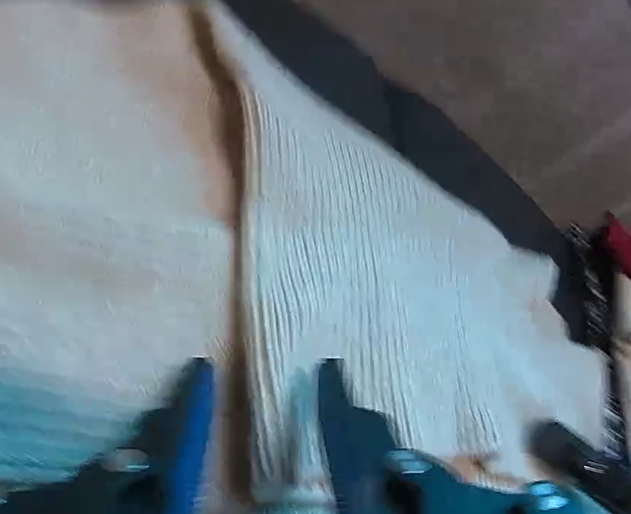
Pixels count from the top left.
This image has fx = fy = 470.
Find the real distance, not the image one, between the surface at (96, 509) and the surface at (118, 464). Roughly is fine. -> About 13 millimeters.
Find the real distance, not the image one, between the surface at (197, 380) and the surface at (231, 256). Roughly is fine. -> About 46 millimeters.
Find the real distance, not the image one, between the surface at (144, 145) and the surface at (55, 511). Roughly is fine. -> About 122 millimeters.
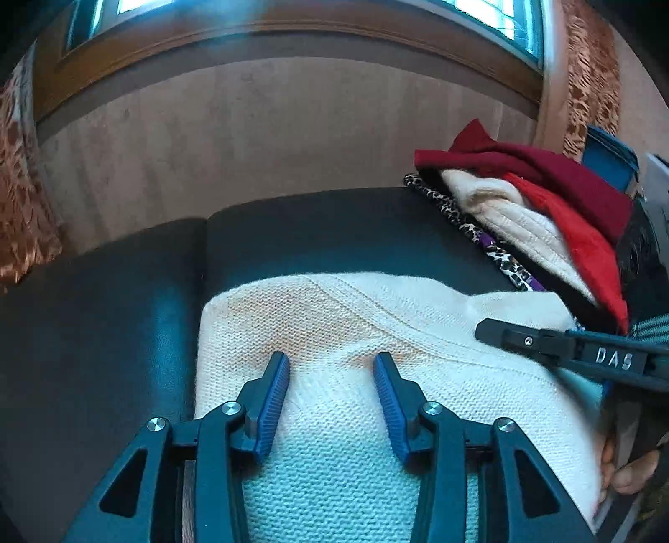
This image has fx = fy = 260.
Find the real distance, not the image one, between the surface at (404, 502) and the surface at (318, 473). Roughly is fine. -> About 33 millimeters.
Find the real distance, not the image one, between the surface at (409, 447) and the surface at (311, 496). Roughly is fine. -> About 38 millimeters.
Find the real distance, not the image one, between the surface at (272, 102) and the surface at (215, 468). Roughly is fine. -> About 493 millimeters.
